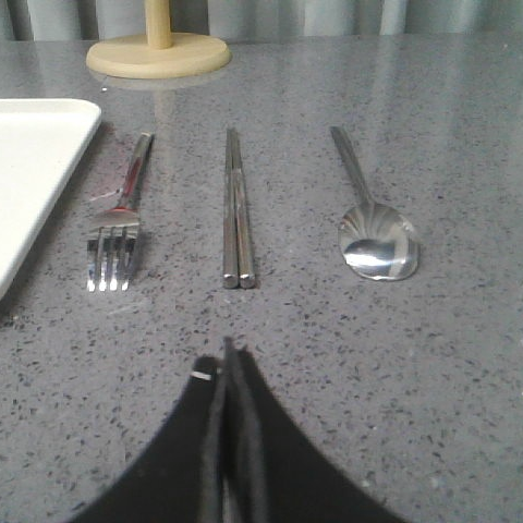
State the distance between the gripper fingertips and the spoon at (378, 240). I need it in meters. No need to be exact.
0.17m
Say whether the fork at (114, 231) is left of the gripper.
yes
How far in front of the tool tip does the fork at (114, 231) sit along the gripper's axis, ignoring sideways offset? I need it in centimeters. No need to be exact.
14cm
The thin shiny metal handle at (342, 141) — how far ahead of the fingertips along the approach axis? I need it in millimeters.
272mm
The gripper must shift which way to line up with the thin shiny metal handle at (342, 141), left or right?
right
